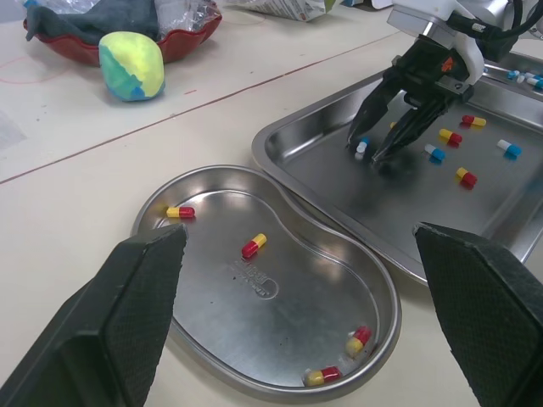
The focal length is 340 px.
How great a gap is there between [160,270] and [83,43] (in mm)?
389

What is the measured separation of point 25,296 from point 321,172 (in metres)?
0.224

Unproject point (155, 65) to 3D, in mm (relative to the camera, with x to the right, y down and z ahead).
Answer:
(-118, -140, 332)

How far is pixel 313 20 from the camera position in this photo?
1.876 ft

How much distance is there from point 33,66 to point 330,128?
374 millimetres

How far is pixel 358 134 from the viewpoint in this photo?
319mm

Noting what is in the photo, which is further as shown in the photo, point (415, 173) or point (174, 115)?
point (174, 115)

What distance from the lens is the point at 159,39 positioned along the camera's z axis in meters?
0.394

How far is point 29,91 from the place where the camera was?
0.367 m

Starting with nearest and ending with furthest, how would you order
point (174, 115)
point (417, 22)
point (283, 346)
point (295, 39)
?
point (283, 346) → point (417, 22) → point (174, 115) → point (295, 39)

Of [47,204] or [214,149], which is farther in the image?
[214,149]

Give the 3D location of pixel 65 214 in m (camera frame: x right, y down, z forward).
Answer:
(-0.149, 0.007, 0.238)

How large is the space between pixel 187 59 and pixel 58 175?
0.248 metres

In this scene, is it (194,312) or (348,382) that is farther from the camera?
(194,312)

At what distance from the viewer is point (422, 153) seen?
31.4 cm

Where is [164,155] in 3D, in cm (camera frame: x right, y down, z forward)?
(-9.5, -4.3, 29.1)

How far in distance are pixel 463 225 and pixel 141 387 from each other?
0.248 m

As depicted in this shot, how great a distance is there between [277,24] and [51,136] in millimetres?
403

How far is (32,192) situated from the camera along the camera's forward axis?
0.254m

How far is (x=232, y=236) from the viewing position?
23.6cm

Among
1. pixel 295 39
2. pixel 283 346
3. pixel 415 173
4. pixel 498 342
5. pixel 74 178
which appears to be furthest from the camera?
pixel 295 39

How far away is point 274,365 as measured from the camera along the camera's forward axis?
0.569 ft

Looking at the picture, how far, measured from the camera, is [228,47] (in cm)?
47.7
